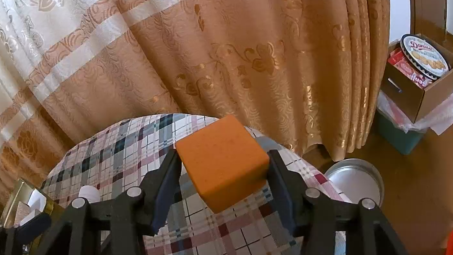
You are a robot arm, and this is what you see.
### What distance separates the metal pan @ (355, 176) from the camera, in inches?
22.9 in

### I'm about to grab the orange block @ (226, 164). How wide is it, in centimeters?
3.9 cm

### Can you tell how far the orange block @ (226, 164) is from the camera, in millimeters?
95 mm

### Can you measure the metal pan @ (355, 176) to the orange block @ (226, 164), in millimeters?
738 mm

